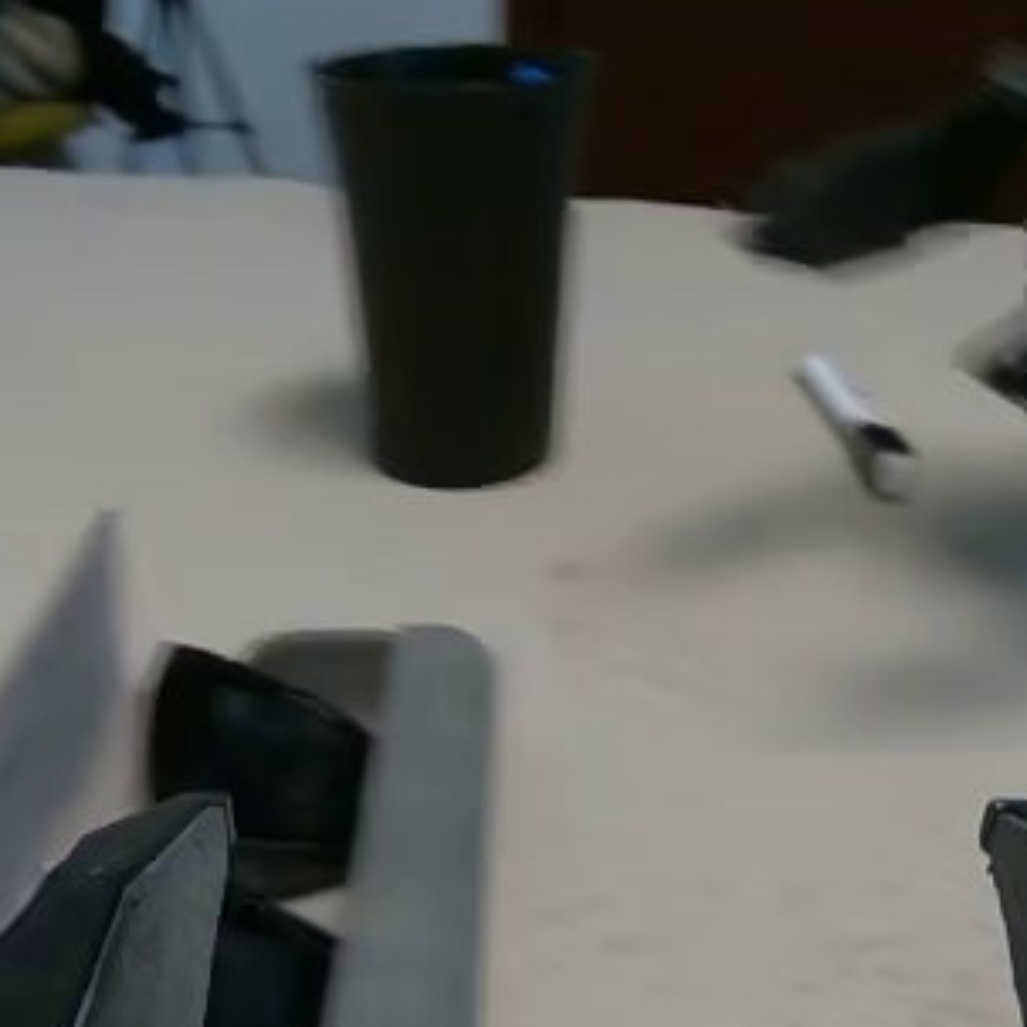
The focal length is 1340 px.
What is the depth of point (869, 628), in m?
0.328
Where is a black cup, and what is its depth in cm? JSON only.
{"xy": [455, 140], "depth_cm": 33.7}
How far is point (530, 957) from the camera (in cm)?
23.6
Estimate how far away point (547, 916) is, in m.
0.245
